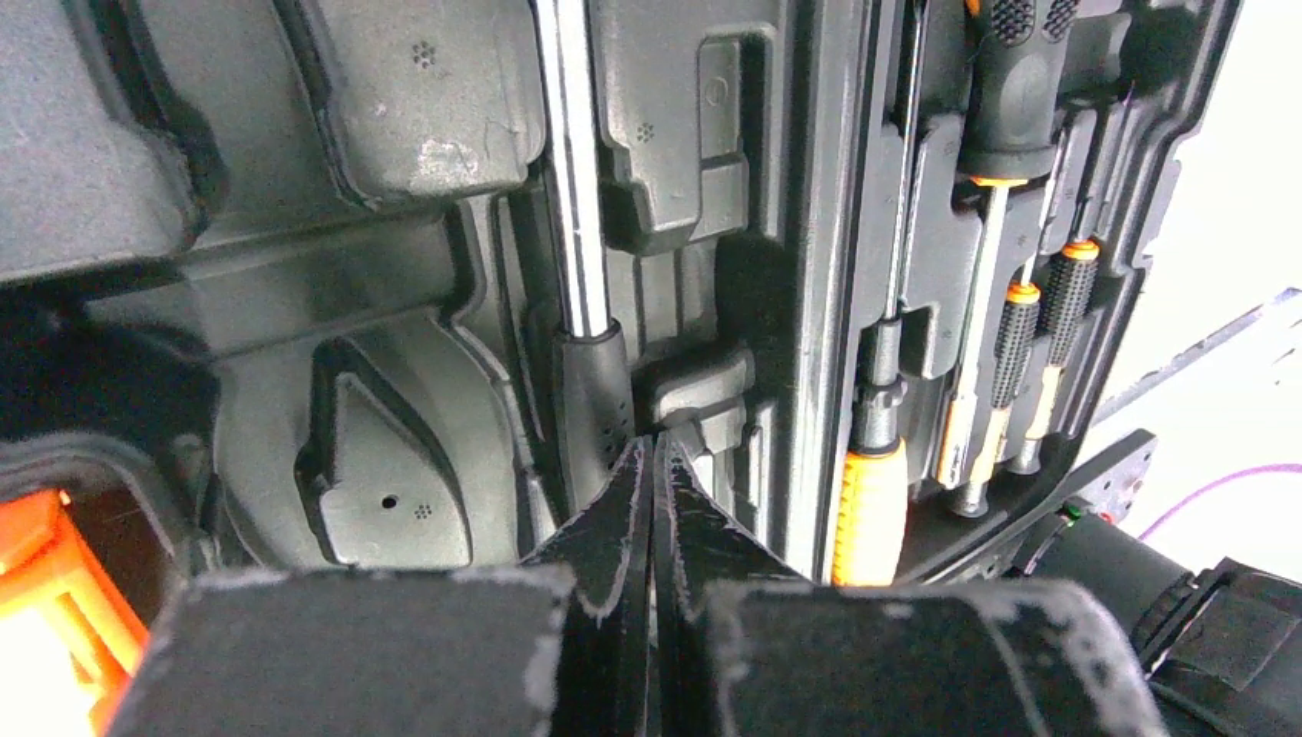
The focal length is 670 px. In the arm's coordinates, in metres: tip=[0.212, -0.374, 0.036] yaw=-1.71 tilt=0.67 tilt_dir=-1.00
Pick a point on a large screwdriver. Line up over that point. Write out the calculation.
Large screwdriver: at (1006, 157)
Where the gripper would land: (639, 440)
Gap right in the picture ≈ 0.100 m
Gap up in the picture ≈ 0.056 m
Picture right, in the arm's axes = (cos(yaw), sin(yaw)) = (cos(-1.71), sin(-1.71)) = (-0.139, -0.990)
Picture up, in the arm's axes = (-sin(yaw), cos(yaw)) = (0.990, -0.139)
Move = gap right · picture right + gap up · picture up = 0.100 · (-0.139, -0.990) + 0.056 · (0.990, -0.139) = (0.042, -0.107) m
Goal = tip + move = (0.212, -0.374) + (0.042, -0.107) = (0.254, -0.481) m
Length of the move = √(0.042² + (-0.107)²) = 0.115 m
Lined up already (within 0.02 m)? 0.115 ≥ 0.02, so no
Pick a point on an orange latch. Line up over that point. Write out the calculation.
Orange latch: at (56, 582)
Where the gripper would land: (639, 440)
Gap right in the picture ≈ -0.094 m
Gap up in the picture ≈ 0.025 m, after correcting for the viewing angle (in raw pixels, the point is below the landing spot)
Picture right, in the arm's axes = (cos(yaw), sin(yaw)) = (cos(-1.71), sin(-1.71)) = (-0.139, -0.990)
Picture up, in the arm's axes = (-sin(yaw), cos(yaw)) = (0.990, -0.139)
Move = gap right · picture right + gap up · picture up = -0.094 · (-0.139, -0.990) + 0.025 · (0.990, -0.139) = (0.038, 0.090) m
Goal = tip + move = (0.212, -0.374) + (0.038, 0.090) = (0.250, -0.284) m
Length of the move = √(0.038² + 0.090²) = 0.098 m
Lined up already (within 0.02 m)? 0.098 ≥ 0.02, so no
